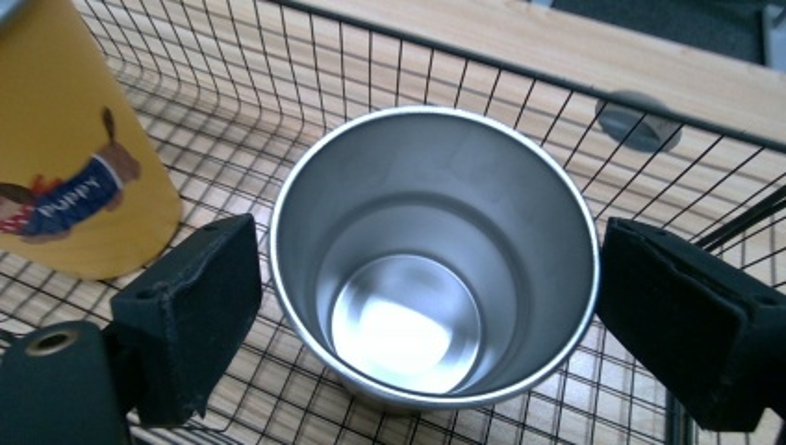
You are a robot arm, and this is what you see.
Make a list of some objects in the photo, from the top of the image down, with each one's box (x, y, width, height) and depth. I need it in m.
black wire basket: [0, 0, 786, 443]; 0.232 m
yellow puppy food can: [0, 0, 182, 280]; 0.130 m

